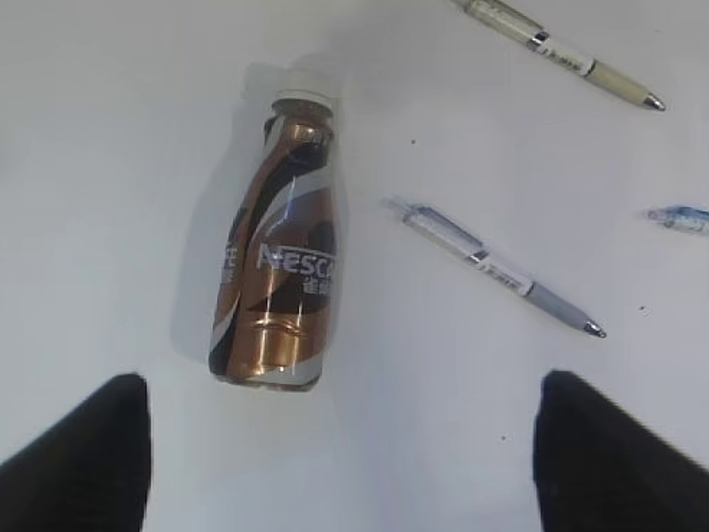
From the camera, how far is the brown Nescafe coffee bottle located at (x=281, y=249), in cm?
about 34.0 centimeters
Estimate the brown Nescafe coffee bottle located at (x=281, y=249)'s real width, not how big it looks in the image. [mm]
about 50 millimeters
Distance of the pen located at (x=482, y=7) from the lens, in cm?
about 41.9 centimeters
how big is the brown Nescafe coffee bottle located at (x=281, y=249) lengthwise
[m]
about 0.172 meters
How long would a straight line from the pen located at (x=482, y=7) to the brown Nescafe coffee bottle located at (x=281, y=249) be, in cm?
about 19.7 centimeters
